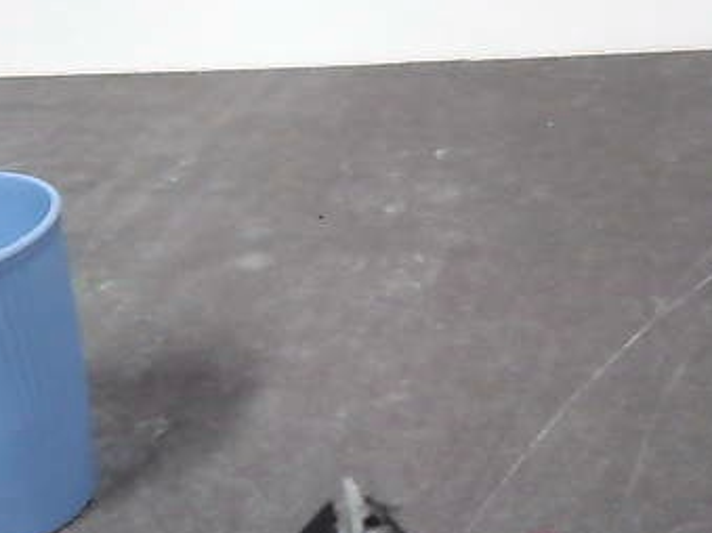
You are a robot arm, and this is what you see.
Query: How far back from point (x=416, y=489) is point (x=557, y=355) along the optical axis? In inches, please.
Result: 2.4
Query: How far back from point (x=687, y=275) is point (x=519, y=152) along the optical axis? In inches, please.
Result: 5.9
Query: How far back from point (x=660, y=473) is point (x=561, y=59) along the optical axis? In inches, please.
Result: 16.1
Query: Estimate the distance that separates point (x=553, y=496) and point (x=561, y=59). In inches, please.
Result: 18.9
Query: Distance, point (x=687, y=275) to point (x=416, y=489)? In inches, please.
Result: 7.1
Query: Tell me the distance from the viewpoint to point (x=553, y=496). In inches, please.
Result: 12.1
